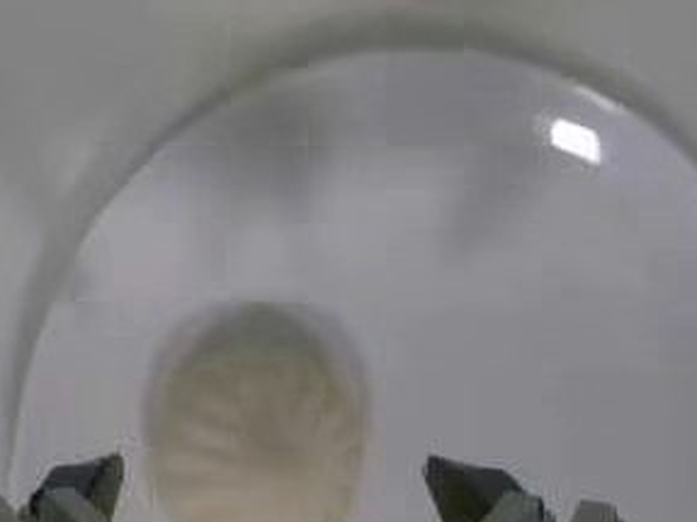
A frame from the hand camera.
1. Camera-to-surface at [222, 268] range? Answer in m. Answer in a sentence.
From the viewpoint of this photo, the surface at [222, 268] is 0.29 metres away.
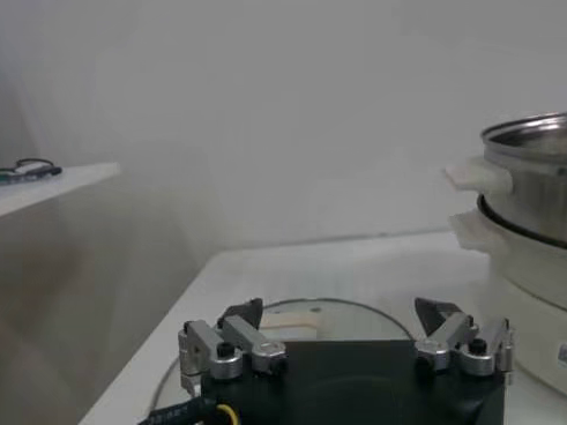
2. Camera-to-surface at [118, 379] range? Answer in m. Answer in a sentence.
From the viewpoint of this photo, the surface at [118, 379] is 0.44 metres away.
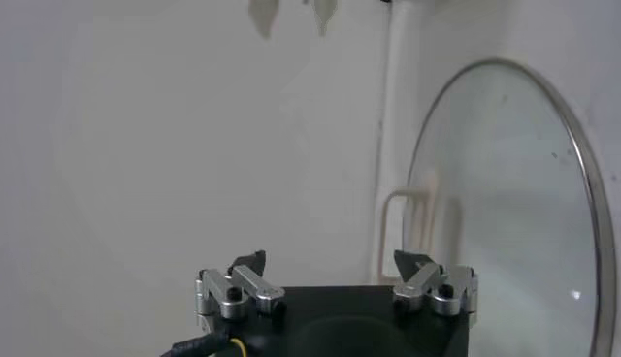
3. Camera-to-surface at [541, 180] range? Answer in m. Answer in a sentence.
From the viewpoint of this photo, the surface at [541, 180] is 0.18 metres away.
